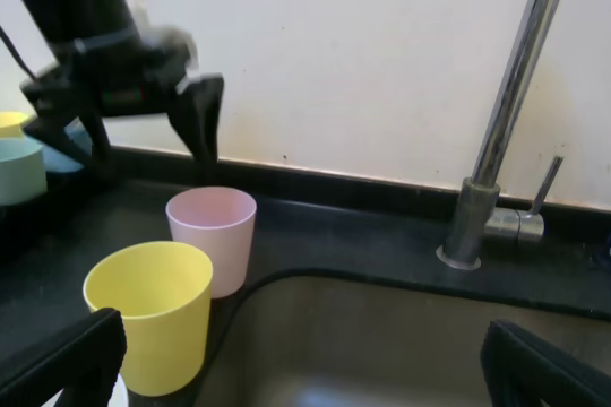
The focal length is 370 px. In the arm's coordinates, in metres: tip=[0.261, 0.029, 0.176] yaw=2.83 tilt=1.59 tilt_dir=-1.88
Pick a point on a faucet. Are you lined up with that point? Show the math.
Faucet: at (507, 136)
Going straight down, the gripper lands: below the picture
Error right in the picture: about 0.182 m
Error up in the picture: about 0.266 m
Picture right, in the arm's axes = (cos(yaw), sin(yaw)) = (cos(2.83), sin(2.83)) = (-0.952, 0.307)
Picture up, in the arm's axes = (-sin(yaw), cos(yaw)) = (-0.307, -0.952)
Move = error right * picture right + error up * picture up = 0.182 * (-0.952, 0.307) + 0.266 * (-0.307, -0.952) = (-0.255, -0.197) m
Goal = tip + move = (0.261, 0.029) + (-0.255, -0.197) = (0.006, -0.168) m
Length of the move = sqrt((-0.255)^2 + (-0.197)^2) = 0.322 m
Lined up (within 0.02 m)? 0.322 >= 0.02, so no
